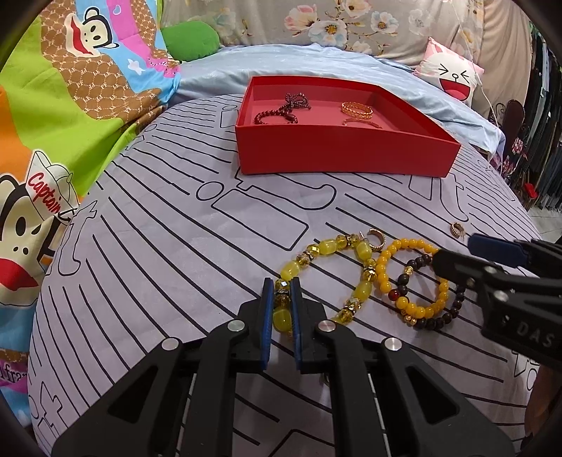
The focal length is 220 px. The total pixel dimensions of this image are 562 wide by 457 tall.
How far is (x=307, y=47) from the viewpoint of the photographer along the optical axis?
2.695 ft

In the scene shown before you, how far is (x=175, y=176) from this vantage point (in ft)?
0.645

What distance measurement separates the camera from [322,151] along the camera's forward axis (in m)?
0.177

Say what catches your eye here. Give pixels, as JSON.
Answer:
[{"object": "cartoon monkey quilt", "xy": [53, 123]}, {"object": "pale yellow chunky-bead bracelet", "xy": [362, 250]}]

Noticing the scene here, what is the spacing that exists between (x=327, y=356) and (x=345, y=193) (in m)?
0.143

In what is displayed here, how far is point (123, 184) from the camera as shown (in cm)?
19.2

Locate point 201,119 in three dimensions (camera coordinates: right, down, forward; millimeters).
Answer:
(-126, -173, 295)

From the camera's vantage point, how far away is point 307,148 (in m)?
0.174

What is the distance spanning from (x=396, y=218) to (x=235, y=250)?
0.431ft

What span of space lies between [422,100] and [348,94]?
1.060 ft

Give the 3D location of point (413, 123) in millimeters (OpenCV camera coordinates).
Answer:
(194, -153, 245)

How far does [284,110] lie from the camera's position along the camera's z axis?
1.000 feet

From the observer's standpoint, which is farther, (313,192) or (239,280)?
(313,192)

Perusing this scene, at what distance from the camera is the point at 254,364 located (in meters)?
0.061

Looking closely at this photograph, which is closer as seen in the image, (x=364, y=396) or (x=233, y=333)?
(x=364, y=396)

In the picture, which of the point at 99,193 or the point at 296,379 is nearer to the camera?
the point at 296,379

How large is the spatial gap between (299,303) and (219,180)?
143mm

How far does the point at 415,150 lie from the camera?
175 mm
